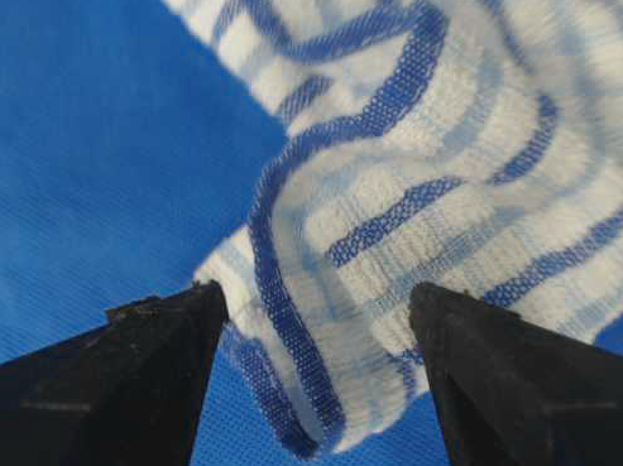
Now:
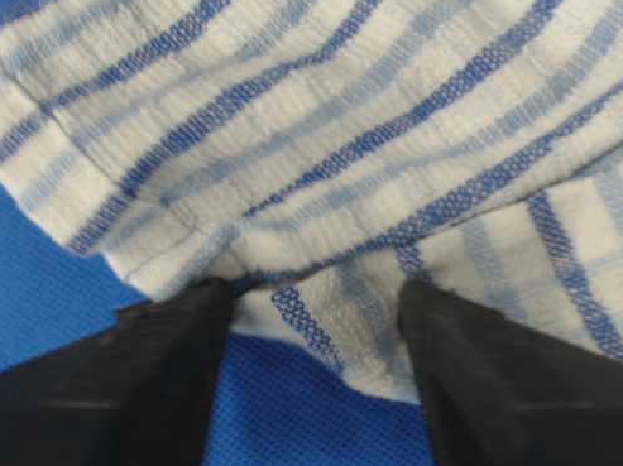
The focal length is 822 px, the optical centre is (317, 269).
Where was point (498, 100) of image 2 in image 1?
out of view
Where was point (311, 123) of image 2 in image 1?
out of view
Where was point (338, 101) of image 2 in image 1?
out of view
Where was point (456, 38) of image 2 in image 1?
out of view
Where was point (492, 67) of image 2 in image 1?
out of view
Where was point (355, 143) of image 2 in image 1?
out of view
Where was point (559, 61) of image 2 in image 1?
out of view
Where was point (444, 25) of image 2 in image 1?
out of view
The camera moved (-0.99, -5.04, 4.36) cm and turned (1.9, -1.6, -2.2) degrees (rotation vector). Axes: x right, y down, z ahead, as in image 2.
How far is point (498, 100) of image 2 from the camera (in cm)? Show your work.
Match in image 1: out of view, so can't triangulate
Depth: about 16.9 cm
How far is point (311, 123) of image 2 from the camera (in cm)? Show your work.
Match in image 1: out of view, so can't triangulate
Depth: about 16.9 cm
